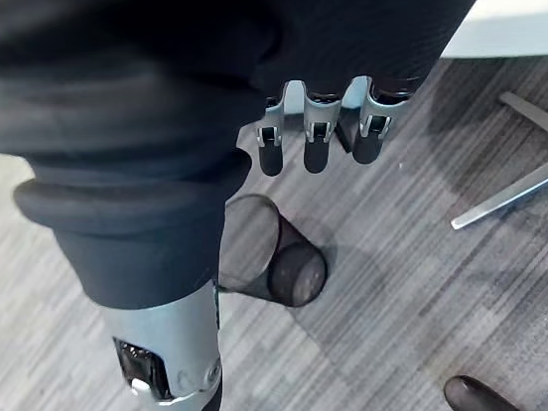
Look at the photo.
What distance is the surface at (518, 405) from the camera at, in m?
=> Somewhere near 0.469 m.
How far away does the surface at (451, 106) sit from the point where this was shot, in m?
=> Roughly 0.750 m.
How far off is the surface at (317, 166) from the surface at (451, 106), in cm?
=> About 71.4 cm, straight-line.
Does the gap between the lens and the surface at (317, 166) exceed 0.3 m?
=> no
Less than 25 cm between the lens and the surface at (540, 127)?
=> no
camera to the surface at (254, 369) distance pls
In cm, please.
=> About 73.3 cm from the camera.
